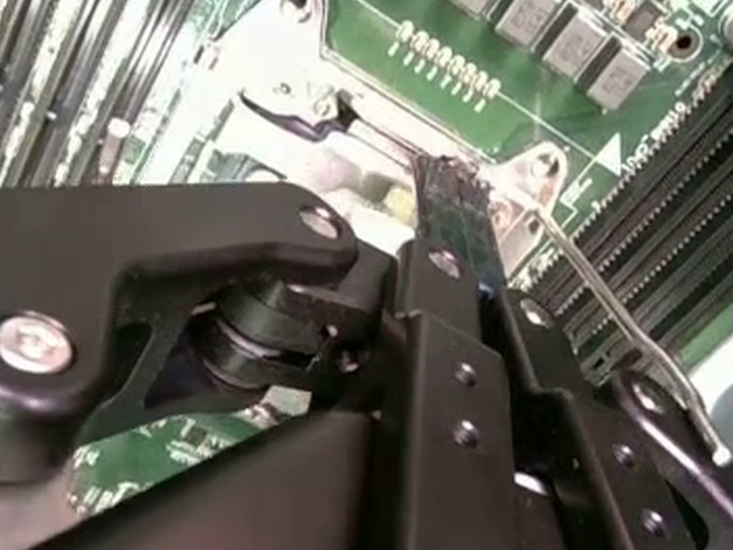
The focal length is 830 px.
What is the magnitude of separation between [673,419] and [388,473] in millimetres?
63

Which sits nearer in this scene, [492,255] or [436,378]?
[436,378]

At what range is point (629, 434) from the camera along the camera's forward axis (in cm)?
10.5

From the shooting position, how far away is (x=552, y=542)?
0.089 metres

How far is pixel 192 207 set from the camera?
107mm

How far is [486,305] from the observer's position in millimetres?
134

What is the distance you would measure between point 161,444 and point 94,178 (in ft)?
0.250

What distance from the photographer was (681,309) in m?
0.185

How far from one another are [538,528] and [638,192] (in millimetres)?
96

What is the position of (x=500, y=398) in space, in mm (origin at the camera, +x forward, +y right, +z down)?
(99, 16, 15)

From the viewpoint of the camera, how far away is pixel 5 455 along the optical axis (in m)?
0.071

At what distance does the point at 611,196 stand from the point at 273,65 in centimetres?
7.3

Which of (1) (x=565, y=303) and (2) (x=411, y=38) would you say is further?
(1) (x=565, y=303)

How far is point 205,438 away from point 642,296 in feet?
0.369

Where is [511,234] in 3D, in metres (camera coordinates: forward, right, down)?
(0.173, 0.030, -0.008)

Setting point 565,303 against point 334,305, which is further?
point 565,303

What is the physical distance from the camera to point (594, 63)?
0.153 m

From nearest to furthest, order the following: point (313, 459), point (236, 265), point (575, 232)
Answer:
point (313, 459) < point (236, 265) < point (575, 232)

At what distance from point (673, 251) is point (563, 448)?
9.0cm

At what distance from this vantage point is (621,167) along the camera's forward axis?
0.553 feet

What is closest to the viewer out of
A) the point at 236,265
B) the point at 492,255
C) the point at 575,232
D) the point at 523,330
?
the point at 236,265

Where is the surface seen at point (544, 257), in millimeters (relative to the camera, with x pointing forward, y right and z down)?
(180, 39, -4)

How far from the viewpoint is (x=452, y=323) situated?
0.116m
